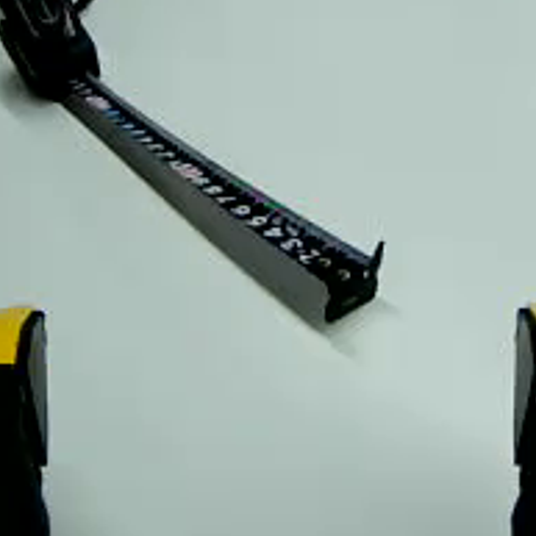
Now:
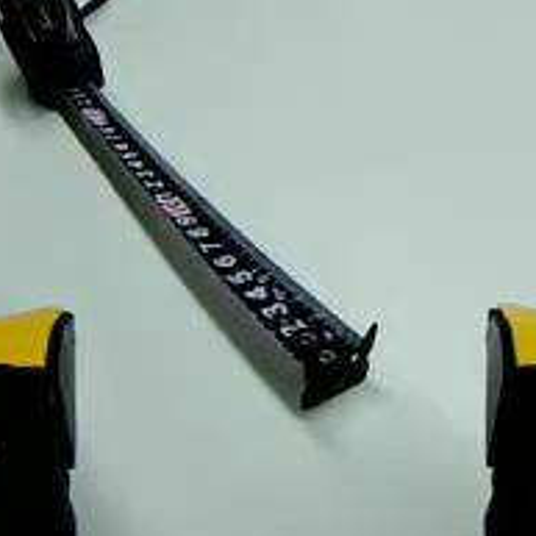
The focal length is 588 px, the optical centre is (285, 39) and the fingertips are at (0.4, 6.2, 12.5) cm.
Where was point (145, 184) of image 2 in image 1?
[161, 157]
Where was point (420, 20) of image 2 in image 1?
[390, 6]
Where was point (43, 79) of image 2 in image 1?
[43, 72]
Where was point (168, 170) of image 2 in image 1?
[180, 145]
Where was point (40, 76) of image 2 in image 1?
[40, 70]
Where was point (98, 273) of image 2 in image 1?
[116, 250]
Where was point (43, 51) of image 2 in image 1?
[44, 45]
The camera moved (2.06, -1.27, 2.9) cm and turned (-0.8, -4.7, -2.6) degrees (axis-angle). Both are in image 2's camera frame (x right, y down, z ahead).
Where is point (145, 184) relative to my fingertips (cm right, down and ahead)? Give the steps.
Match in image 1: (161, 157)
Lens distortion: small
Without the rotation = (161, 157) rotated by (0.8, 4.7, 2.6) degrees = (206, 142)
Shift in x = 206 - 145 = 61 px
Pixels from centre = 206 - 285 = -79 px
Depth = (focal length * move right - pixels from centre * move ahead) / shift = (588 * 2.06 - (-79) * 2.9) / 61 = (1211.28 - (-229.1)) / 61 = 1440.38 / 61 = 23.6 cm
Right of the camera ≈ -5.8 cm
Down from the camera ≈ 6.1 cm
Offset = (right, down, depth) - fingertips = (-5.8, 6.1, 23.6) - (0.4, 6.2, 12.5) = (-6.2, -0.1, 11.1) cm
Would closing now pinch that exact spot? no
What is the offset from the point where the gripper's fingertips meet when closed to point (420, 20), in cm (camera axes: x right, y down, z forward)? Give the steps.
Match in image 1: (390, 6)
Lens distortion: too large to triangulate
Estimated depth ≈ 33.2 cm
Right of the camera ≈ 7.8 cm
Down from the camera ≈ -1.1 cm
Offset = (right, down, depth) - fingertips = (7.8, -1.1, 33.2) - (0.4, 6.2, 12.5) = (7.4, -7.3, 20.7) cm
Would closing now pinch that exact spot? no
